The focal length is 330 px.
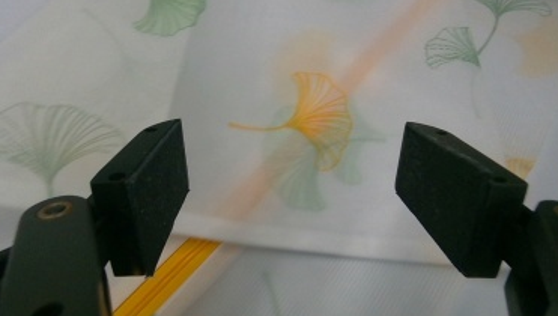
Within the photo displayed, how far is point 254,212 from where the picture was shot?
0.148 m

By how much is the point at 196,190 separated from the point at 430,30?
0.536 feet

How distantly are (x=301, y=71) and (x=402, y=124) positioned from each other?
0.198 feet

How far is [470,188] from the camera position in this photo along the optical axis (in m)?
0.076

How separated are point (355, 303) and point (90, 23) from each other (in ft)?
0.720

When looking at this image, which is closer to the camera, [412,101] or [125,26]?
[412,101]

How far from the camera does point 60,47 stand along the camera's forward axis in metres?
0.194

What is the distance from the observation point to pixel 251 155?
0.525 feet

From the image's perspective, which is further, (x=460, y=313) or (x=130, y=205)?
(x=460, y=313)

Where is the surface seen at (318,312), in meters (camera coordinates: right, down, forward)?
(0.016, 0.062, 0.133)

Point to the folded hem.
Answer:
(289, 233)

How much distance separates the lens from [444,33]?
19.3 cm

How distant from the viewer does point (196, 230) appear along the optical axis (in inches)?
5.70

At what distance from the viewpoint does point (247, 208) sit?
14.9cm

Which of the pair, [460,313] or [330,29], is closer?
[460,313]

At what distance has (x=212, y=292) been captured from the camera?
13.5cm

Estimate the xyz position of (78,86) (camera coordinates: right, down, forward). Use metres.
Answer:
(-0.115, -0.041, 0.182)
